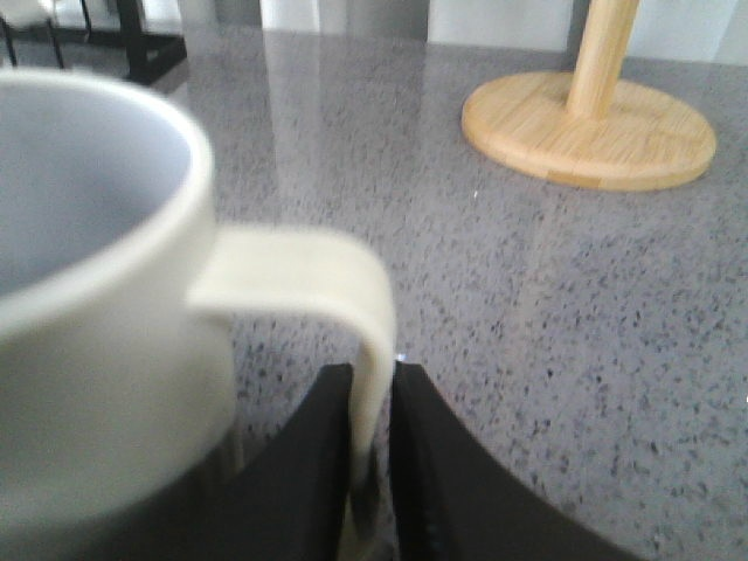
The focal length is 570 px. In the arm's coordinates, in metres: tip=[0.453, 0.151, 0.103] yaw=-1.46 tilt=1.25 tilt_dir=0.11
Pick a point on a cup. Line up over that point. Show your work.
Cup: pixel (94, 291)
Going straight down, the gripper lands at: (381, 423)
Offset right in the image: about -0.031 m
Offset up in the image: about -0.022 m (measured in the arm's xy plane; from this camera angle, the point appears above the landing spot)
Image right, in the arm's axes = (cos(yaw), sin(yaw)) = (cos(-1.46), sin(-1.46)) = (0.111, -0.994)
Image up, in the arm's axes = (-sin(yaw), cos(yaw)) = (0.994, 0.111)
Move = offset right * image right + offset up * image up = -0.031 * (0.111, -0.994) + (-0.022) * (0.994, 0.111) = (-0.025, 0.028) m
Target = tip + move = (0.453, 0.151) + (-0.025, 0.028) = (0.428, 0.179) m
Length of the move = sqrt((-0.025)^2 + 0.028^2) = 0.038 m
Lined up already (within 0.02 m)? 0.038 >= 0.02, so no
